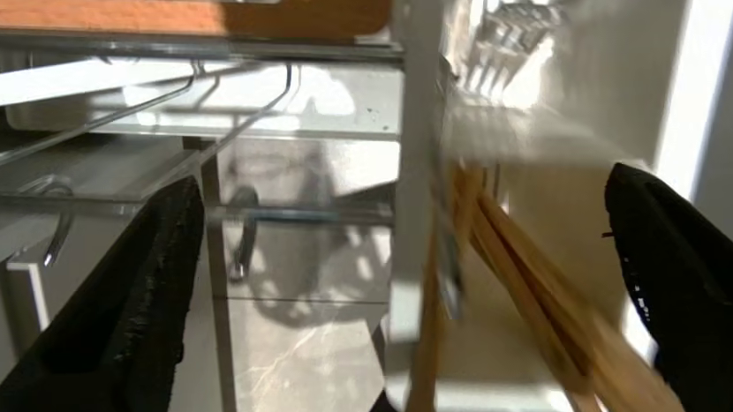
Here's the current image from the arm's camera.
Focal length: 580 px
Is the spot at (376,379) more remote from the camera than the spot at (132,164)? yep
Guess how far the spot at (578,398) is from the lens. 17.1 centimetres
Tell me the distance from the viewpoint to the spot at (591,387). 17.1 centimetres
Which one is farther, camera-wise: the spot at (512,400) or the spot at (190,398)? the spot at (190,398)
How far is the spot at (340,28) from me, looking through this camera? 15.0 centimetres
